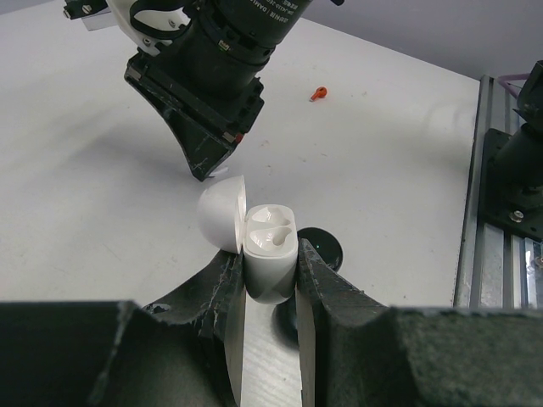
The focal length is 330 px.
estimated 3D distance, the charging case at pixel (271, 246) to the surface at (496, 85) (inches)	27
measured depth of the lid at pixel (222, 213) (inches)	5
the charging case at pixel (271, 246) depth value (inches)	5
